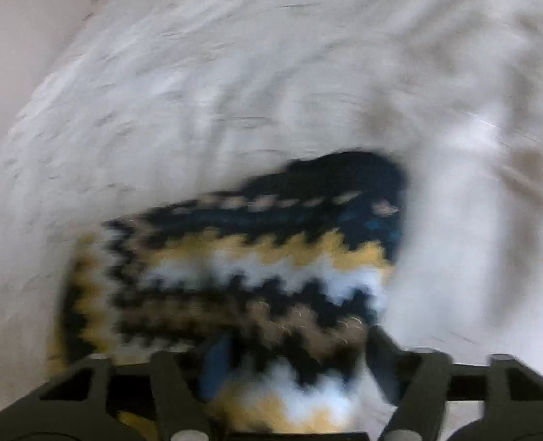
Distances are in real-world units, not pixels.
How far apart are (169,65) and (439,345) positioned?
45.0 centimetres

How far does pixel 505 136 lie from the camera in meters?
0.149

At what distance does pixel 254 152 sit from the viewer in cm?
23.8

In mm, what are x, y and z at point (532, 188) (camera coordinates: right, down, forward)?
(115, -17, 128)

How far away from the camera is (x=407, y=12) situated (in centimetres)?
24.2

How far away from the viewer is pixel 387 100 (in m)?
0.207

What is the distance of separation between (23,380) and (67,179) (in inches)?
10.31

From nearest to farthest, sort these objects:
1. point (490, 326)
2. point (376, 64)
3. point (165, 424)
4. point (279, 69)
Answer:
point (165, 424)
point (490, 326)
point (376, 64)
point (279, 69)

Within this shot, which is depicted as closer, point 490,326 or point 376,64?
point 490,326

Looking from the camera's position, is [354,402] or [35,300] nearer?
[354,402]

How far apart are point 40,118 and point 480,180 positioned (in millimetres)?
815

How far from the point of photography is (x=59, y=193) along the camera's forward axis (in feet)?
1.378

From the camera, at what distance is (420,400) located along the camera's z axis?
63 mm

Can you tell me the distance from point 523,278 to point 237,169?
181 mm

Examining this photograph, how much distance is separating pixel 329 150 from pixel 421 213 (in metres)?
0.072

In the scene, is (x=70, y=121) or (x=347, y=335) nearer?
(x=347, y=335)

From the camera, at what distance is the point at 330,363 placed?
128 mm

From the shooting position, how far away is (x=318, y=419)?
12.0 cm

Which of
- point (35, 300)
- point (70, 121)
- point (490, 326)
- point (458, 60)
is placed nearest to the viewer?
point (490, 326)

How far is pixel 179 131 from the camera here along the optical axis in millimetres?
312

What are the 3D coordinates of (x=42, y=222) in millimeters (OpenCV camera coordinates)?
(-308, -5, 409)

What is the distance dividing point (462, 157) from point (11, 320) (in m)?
0.482

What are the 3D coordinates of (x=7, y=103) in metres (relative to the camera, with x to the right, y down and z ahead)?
(-1.012, -0.469, 1.038)
